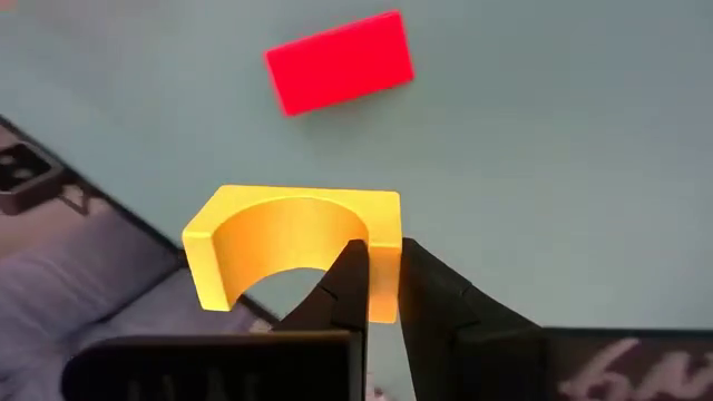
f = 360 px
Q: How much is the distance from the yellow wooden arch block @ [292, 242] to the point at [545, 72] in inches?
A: approx. 4.4 in
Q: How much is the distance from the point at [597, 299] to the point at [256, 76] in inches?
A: approx. 7.9 in
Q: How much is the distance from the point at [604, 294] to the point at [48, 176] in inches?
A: approx. 14.9 in
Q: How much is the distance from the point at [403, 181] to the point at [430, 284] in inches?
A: approx. 4.4 in
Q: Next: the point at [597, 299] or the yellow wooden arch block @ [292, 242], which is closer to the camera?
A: the yellow wooden arch block @ [292, 242]
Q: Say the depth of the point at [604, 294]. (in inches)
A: approx. 6.7 in
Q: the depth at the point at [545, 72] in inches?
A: approx. 5.4 in
